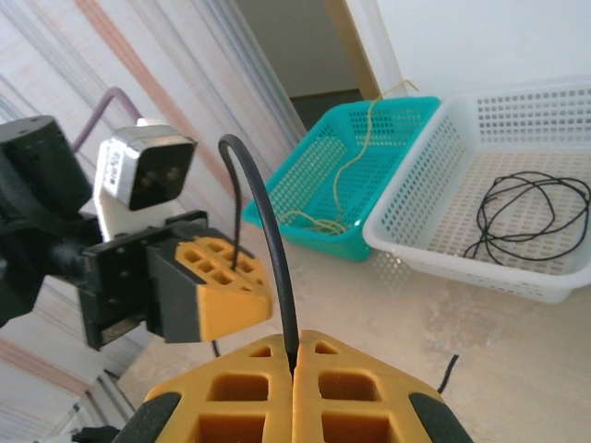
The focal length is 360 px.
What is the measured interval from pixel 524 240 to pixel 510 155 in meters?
0.194

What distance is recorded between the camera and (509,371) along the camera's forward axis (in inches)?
15.69

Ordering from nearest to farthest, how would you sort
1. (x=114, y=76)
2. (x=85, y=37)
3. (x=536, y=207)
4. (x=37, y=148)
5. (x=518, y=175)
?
(x=37, y=148)
(x=536, y=207)
(x=518, y=175)
(x=85, y=37)
(x=114, y=76)

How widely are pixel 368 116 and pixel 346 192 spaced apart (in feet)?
0.526

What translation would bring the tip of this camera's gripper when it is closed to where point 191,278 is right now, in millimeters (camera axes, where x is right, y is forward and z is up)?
(-55, 101, 2)

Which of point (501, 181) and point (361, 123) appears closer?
point (501, 181)

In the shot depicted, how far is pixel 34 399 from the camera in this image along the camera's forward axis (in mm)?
667

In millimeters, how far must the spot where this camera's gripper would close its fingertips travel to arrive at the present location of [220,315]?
111

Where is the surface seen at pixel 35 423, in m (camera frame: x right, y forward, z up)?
(-0.481, 0.674, -0.380)

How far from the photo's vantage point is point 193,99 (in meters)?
0.797

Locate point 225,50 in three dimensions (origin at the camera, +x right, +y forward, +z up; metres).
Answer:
(-0.155, 0.830, 0.388)

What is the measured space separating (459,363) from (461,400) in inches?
1.65

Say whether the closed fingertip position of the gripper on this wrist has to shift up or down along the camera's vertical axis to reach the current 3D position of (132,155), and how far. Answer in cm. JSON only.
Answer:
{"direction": "up", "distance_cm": 6.7}

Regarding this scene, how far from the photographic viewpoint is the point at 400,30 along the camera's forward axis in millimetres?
702

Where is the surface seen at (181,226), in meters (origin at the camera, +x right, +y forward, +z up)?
(-0.074, 0.239, -0.005)

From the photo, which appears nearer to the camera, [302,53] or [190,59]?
[190,59]

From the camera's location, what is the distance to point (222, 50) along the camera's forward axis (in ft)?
2.706

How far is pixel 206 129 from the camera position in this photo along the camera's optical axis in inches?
32.65

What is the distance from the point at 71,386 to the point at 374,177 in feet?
2.392

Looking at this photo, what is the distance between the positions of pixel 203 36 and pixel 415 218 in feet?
1.963

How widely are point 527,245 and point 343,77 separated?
2.572m

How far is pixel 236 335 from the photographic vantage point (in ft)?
2.073

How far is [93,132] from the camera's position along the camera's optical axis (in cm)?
67.4

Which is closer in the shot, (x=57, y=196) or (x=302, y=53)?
(x=57, y=196)

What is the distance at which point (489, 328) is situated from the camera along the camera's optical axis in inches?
17.30

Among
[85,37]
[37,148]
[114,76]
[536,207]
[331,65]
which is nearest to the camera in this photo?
[37,148]

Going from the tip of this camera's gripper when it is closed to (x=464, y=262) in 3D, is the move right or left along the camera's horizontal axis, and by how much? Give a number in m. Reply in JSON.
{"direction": "right", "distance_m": 0.187}
